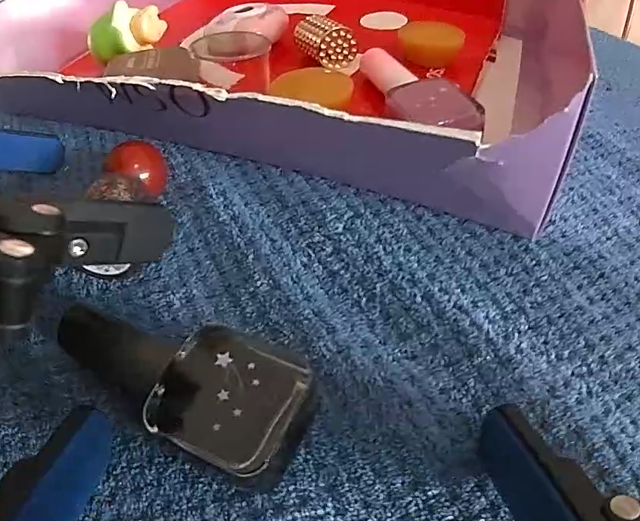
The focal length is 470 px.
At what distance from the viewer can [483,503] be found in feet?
0.325

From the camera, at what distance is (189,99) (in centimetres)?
16.2

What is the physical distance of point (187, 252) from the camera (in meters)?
0.155

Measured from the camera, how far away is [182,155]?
0.189m

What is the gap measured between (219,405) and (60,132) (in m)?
0.191

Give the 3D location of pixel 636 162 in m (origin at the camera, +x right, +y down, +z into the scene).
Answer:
(0.159, -0.050, 0.189)

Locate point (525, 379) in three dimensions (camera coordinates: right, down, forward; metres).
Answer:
(0.059, 0.033, 0.121)

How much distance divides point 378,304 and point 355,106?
11.2cm

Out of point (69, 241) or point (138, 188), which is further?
point (138, 188)

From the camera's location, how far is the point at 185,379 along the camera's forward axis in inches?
4.11

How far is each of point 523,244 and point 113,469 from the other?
0.150m

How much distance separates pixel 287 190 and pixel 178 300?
59 millimetres

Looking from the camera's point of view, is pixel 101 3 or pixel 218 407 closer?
pixel 218 407

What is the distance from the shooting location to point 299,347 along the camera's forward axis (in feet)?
0.427

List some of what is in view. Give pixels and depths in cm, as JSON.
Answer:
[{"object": "purple box", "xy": [520, 185], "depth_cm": 13.9}, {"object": "round red cap", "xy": [137, 168], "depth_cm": 15.8}]

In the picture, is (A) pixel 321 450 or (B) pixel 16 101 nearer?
(A) pixel 321 450

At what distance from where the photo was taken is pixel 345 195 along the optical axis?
0.564 feet

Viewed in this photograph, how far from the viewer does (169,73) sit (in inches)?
8.13
